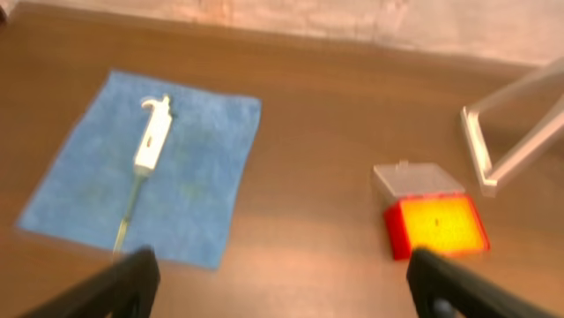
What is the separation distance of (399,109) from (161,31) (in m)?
0.51

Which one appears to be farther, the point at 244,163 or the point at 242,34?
the point at 242,34

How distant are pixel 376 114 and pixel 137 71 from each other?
0.47 meters

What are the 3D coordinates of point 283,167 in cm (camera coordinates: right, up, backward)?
(1.3, -1.3, -49.3)

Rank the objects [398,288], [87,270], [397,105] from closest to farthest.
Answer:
1. [87,270]
2. [398,288]
3. [397,105]

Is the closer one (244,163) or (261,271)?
(261,271)

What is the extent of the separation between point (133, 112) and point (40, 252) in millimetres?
250

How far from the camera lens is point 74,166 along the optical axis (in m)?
0.45

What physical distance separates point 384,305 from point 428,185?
0.728 feet

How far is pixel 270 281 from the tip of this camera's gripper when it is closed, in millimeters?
349

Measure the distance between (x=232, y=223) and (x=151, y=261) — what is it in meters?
0.35

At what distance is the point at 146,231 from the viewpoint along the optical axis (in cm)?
42.3

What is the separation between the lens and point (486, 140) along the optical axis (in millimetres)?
567

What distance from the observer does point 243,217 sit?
1.476 feet

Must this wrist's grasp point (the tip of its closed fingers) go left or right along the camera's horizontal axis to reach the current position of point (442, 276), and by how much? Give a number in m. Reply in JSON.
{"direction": "right", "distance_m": 0.043}

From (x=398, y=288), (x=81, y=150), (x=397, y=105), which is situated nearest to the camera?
(x=398, y=288)

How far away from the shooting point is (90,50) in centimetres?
54.8

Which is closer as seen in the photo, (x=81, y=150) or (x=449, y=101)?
(x=81, y=150)

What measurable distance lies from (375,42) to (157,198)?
22.03 inches

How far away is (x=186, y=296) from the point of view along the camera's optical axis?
0.40 metres

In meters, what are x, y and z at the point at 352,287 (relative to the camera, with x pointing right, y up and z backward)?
(0.115, -0.190, -0.425)

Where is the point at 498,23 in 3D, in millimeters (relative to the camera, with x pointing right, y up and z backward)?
(466, 285, -593)

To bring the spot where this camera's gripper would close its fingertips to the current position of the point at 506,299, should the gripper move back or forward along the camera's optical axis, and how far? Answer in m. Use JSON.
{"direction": "back", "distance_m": 0.036}

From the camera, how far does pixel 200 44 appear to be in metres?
0.58

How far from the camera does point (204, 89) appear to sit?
539 millimetres

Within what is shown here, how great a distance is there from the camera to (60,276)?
38.9cm

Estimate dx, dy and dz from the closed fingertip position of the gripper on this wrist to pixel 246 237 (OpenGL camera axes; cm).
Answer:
(-4.5, -8.2, -34.1)
